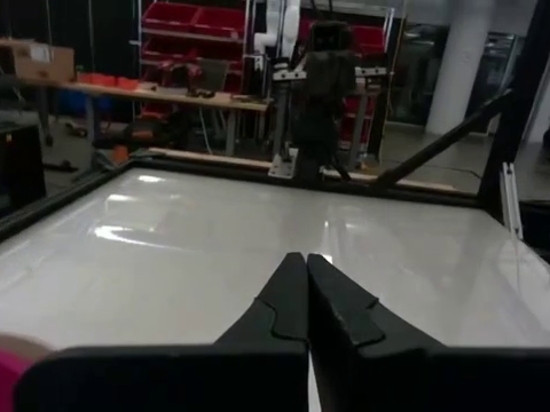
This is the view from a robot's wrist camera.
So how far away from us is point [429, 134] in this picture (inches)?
178.8

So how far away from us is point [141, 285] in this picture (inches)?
15.5

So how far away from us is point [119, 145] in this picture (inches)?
107.1

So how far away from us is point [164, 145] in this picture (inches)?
111.3

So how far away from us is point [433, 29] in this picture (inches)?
170.3

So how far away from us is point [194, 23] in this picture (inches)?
137.7

